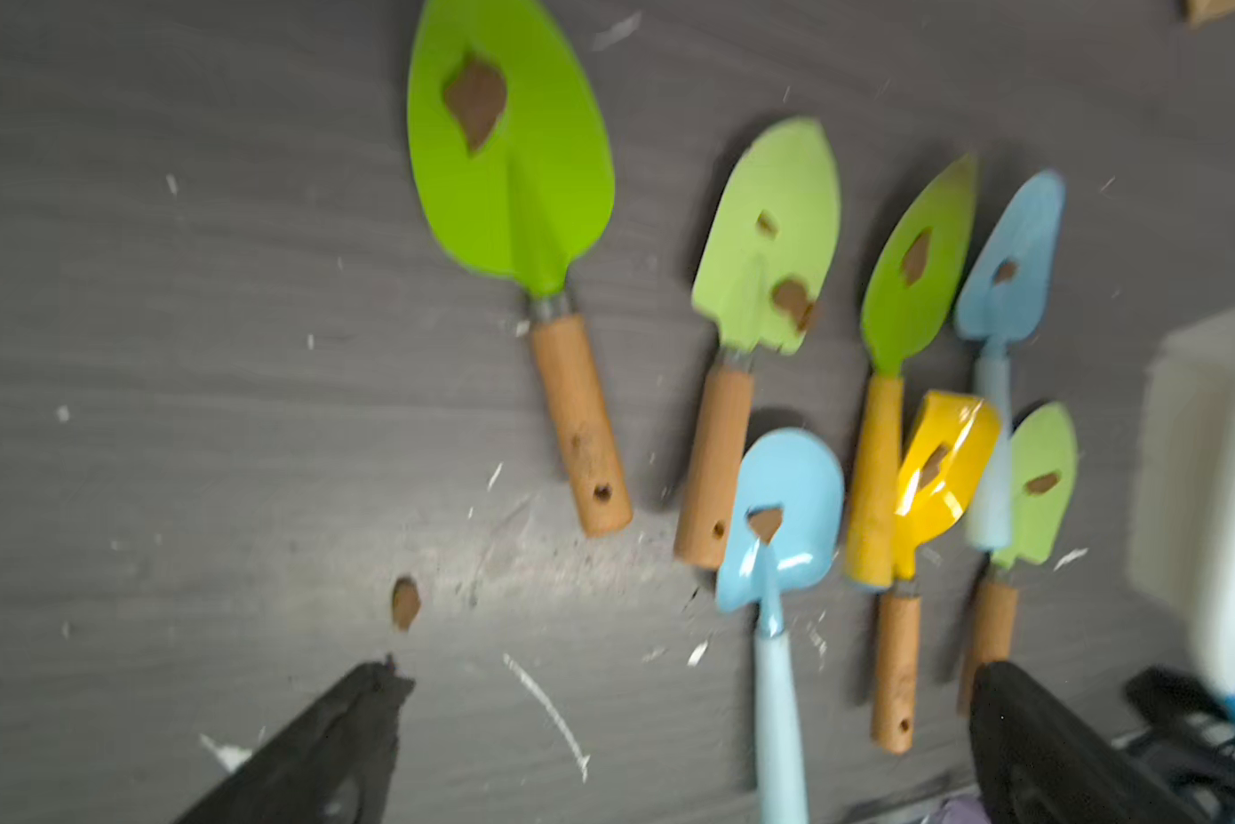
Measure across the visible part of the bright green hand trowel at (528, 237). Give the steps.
True size ≈ 6.1 cm
Opposite edges: (455, 260), (610, 212)
Apparent size = √((610 − 455)² + (260 − 212)²) = 162 px
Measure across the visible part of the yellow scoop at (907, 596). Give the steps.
True size ≈ 18.2 cm
Opposite edges: (872, 726), (964, 395)
Apparent size = √((964 − 872)² + (726 − 395)²) = 344 px
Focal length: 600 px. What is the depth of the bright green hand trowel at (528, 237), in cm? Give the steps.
Distance from the camera = focal length × true size / apparent size = 600 × 6.1 / 162 = 22.6 cm
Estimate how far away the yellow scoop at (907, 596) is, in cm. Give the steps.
Distance from the camera = focal length × true size / apparent size = 600 × 18.2 / 344 = 31.7 cm
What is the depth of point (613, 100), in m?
0.24
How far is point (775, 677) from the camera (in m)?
0.30
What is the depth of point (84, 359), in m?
0.18
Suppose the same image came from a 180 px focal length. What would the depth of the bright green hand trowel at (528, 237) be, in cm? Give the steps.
Distance from the camera = focal length × true size / apparent size = 180 × 6.1 / 162 = 6.8 cm
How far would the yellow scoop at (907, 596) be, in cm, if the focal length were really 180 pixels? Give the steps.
Distance from the camera = focal length × true size / apparent size = 180 × 18.2 / 344 = 9.5 cm
